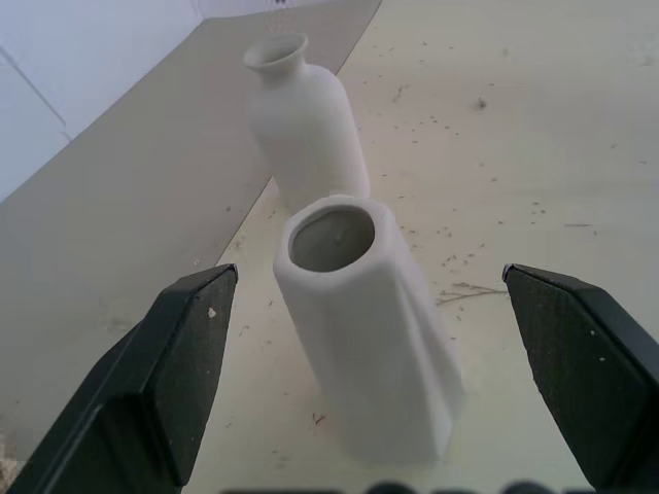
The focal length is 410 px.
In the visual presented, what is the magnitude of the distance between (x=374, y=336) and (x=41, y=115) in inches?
25.41

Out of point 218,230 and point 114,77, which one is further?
point 114,77

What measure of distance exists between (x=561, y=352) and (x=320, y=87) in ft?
0.801

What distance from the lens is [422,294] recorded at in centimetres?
15.3

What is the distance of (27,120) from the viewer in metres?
0.553

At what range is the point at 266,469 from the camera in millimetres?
223

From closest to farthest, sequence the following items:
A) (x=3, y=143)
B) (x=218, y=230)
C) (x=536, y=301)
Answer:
1. (x=536, y=301)
2. (x=218, y=230)
3. (x=3, y=143)

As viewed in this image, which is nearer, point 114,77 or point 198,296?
point 198,296

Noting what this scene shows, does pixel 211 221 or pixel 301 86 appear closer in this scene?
pixel 301 86

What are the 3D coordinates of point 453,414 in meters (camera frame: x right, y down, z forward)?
(0.065, 0.086, 0.213)

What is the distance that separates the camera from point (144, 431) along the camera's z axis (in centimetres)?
6.2

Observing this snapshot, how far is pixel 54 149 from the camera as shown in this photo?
0.589 m

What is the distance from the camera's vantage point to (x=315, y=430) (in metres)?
0.229

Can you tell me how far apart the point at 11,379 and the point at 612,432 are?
408mm

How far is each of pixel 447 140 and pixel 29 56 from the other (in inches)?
22.57

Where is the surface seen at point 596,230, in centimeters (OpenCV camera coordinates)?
(17.7, -1.5, 26.8)

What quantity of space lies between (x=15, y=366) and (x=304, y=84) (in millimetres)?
328

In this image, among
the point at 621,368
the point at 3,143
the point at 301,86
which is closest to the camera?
the point at 621,368

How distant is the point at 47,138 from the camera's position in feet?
1.901

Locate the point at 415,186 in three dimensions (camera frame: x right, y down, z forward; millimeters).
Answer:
(72, -56, 346)

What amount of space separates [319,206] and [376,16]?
59.0 centimetres

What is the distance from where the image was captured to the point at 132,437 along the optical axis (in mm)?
61

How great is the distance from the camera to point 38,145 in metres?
0.570
